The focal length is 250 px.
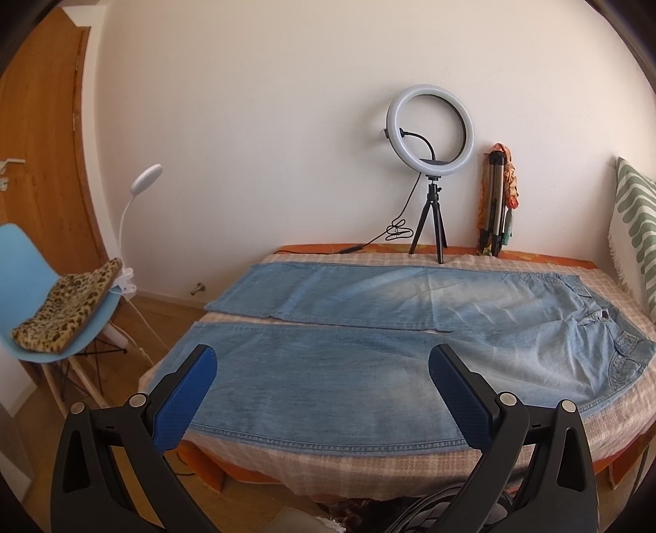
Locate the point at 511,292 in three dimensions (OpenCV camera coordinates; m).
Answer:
(0.399, 0.044, 0.426)

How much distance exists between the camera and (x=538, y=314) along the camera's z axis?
1.146 feet

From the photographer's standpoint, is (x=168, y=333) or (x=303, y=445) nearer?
(x=303, y=445)

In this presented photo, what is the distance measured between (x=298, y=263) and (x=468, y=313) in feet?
1.404

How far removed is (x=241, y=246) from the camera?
2.950 feet

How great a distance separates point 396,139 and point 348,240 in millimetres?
344

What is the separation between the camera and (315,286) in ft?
1.778

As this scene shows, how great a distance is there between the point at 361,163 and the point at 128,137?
3.647 ft

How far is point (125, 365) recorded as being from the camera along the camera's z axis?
781 mm

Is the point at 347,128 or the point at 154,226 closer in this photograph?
the point at 347,128

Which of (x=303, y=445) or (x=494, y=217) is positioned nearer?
(x=303, y=445)

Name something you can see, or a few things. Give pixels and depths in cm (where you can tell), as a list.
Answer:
- blue chair (24, 265)
- checked blanket (410, 471): 18.9 cm
- small tripod (432, 196): 57.0 cm
- folded tripod (494, 205): 53.5 cm

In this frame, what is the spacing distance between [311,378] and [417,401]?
0.468ft

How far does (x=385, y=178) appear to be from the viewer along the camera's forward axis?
648 millimetres

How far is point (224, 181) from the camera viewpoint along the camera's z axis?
79.2cm

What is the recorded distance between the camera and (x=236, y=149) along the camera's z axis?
72.5 centimetres

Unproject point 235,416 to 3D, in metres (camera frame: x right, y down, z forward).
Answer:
(-0.113, 0.186, 0.273)

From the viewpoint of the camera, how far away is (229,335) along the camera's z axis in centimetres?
42.3
